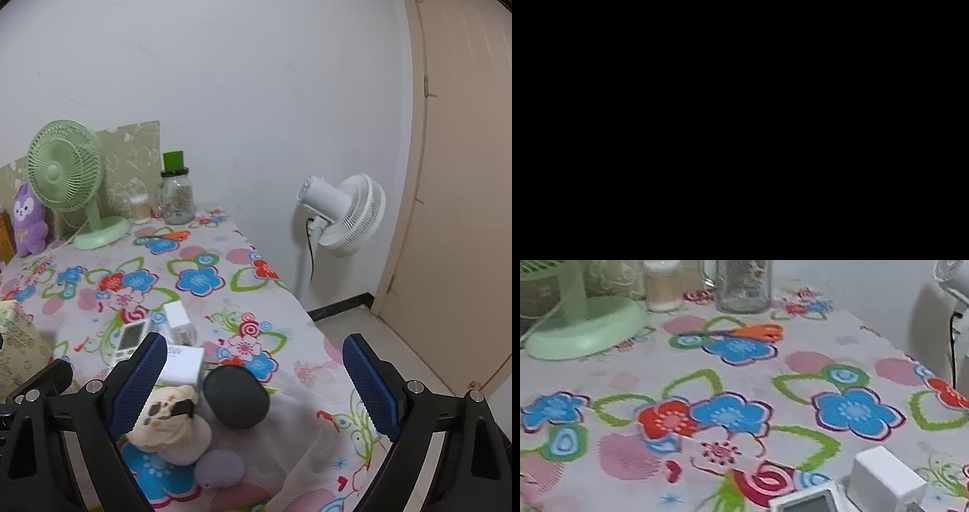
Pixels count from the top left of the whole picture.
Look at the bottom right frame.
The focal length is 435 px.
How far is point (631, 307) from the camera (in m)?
0.535
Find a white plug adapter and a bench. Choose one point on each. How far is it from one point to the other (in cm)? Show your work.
White plug adapter: pixel (886, 484), depth ≈ 25.9 cm
Bench: pixel (716, 372), depth ≈ 43.5 cm
Difference across the image ≈ 16.5 cm
Depth difference = 43.5 − 25.9 = 17.6 cm
Total distance = √(difference across the image² + depth difference²) = √(16.5² + 17.6²) = 24.1 cm
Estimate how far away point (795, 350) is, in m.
0.480
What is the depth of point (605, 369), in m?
0.437
